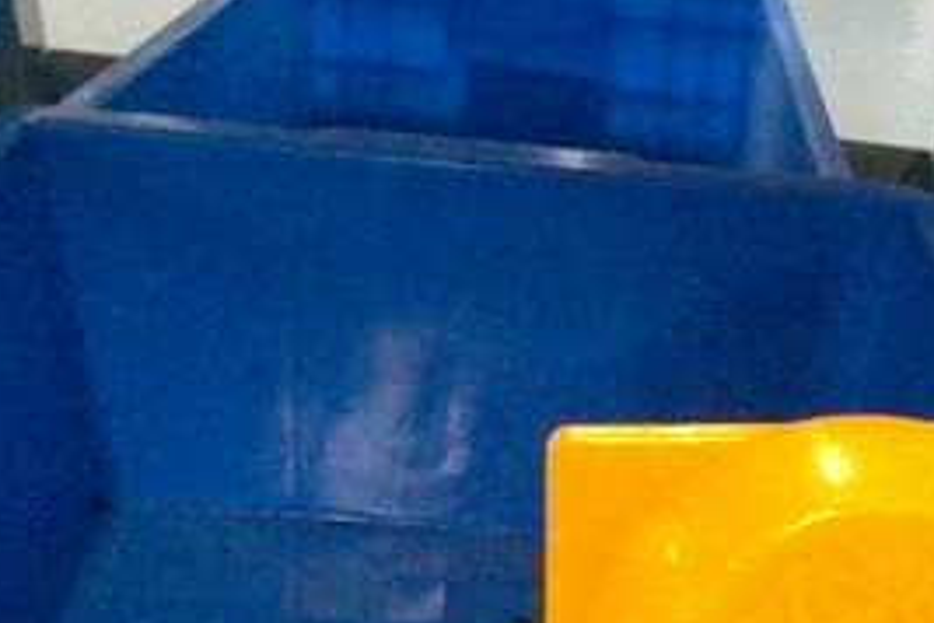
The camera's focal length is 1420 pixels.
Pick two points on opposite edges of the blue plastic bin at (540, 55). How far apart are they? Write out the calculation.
Actual size ≈ 33.5 cm
Endpoints: (176, 22), (814, 80)
Apparent size = sqrt((814 - 176)^2 + (80 - 22)^2) = 641 px
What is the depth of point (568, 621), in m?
0.077
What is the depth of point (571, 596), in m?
0.078
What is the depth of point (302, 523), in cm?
59.6
